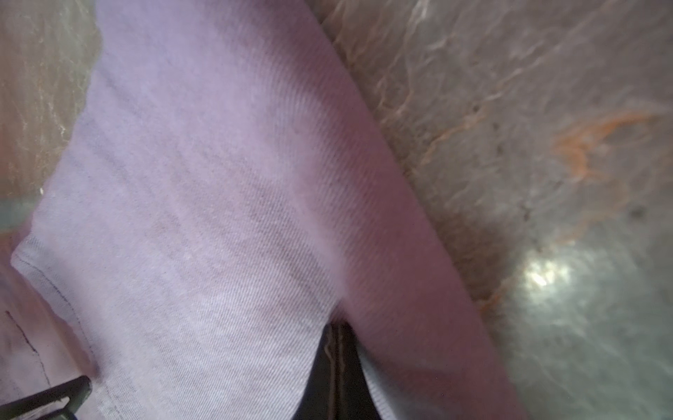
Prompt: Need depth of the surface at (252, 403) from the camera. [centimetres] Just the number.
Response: 11.3

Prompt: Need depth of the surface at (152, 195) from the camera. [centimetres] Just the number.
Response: 10.7

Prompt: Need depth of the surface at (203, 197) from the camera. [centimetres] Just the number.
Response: 9.4

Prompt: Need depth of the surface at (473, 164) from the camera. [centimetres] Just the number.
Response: 7.0

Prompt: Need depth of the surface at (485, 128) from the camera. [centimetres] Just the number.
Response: 6.7

